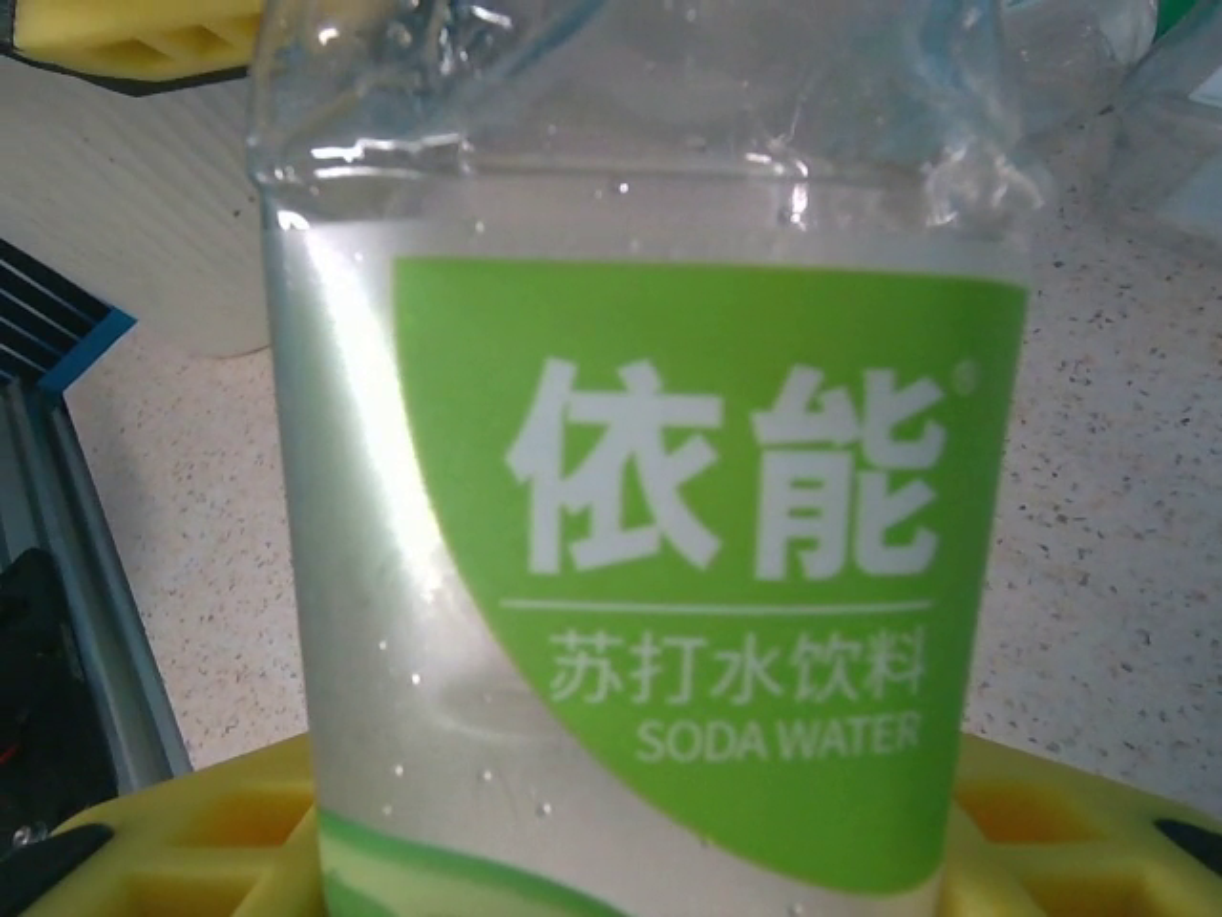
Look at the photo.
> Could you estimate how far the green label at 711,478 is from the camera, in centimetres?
about 4.7 centimetres
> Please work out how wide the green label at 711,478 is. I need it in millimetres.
about 37 millimetres
